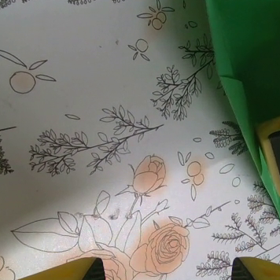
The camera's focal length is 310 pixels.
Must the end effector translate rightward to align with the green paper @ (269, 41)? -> yes
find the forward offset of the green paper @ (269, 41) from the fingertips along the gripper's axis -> 3.2 inches
